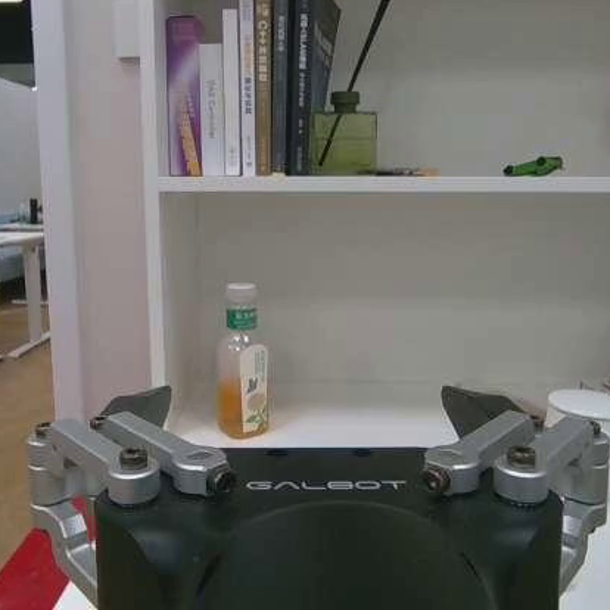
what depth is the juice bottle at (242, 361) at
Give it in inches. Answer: approx. 29.9 inches
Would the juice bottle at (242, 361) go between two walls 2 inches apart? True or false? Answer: false
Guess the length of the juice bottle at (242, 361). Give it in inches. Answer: approx. 8.2 inches
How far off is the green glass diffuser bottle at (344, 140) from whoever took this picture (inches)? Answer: approx. 32.1 inches
